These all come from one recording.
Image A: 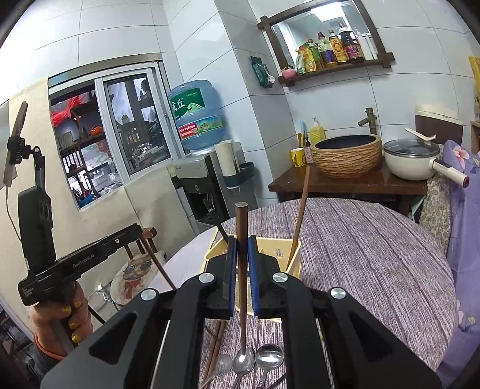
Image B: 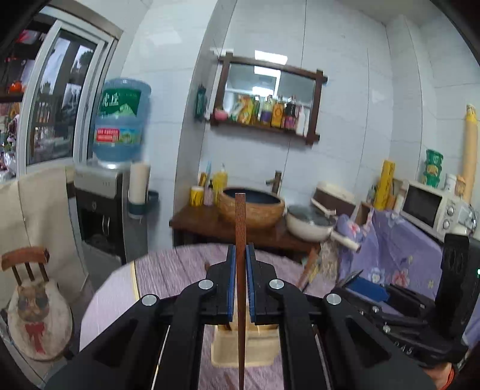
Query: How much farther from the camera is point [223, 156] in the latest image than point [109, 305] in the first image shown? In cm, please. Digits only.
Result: 49.3
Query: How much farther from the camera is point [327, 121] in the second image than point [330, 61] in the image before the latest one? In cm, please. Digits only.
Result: 35.5
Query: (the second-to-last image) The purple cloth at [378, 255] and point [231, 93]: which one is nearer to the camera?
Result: purple cloth at [378, 255]
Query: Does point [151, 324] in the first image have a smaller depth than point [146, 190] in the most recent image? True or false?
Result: true
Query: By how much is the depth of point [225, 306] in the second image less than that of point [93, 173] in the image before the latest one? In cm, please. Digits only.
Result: 80.7
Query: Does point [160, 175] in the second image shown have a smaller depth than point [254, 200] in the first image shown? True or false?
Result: true
